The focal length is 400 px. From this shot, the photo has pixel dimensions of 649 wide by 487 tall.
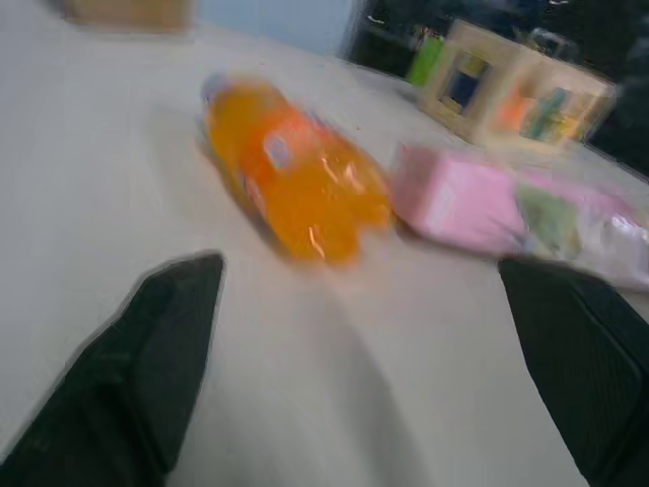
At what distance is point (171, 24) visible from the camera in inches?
17.40

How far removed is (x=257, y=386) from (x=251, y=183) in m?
0.098

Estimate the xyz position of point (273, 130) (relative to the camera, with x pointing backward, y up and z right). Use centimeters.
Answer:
(-19.5, 5.6, -2.5)

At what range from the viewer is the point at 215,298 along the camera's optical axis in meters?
0.097

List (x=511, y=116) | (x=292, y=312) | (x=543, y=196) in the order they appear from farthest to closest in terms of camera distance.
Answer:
(x=511, y=116) → (x=543, y=196) → (x=292, y=312)

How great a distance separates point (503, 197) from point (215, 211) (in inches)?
6.33

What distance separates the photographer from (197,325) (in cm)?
8.1

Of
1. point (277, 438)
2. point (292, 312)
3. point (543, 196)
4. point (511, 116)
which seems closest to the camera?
point (277, 438)

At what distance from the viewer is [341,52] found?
81.3cm

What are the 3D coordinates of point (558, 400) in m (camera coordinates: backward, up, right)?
(-0.077, -0.030, 0.045)

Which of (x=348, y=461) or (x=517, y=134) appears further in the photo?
(x=517, y=134)

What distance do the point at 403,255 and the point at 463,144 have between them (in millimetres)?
322

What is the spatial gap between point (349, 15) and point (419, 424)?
823 mm

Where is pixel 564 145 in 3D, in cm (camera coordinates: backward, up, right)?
(-59.5, 14.9, 36.1)

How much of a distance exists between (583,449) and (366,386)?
0.085 meters

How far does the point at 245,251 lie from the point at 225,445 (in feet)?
0.317

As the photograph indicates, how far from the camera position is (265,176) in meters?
0.188

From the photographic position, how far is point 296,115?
7.98 inches

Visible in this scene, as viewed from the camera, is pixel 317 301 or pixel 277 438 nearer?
pixel 277 438

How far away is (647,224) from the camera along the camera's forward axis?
10.13 inches

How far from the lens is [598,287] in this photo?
0.242ft

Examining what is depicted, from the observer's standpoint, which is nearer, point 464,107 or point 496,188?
point 496,188

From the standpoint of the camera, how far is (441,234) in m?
0.226
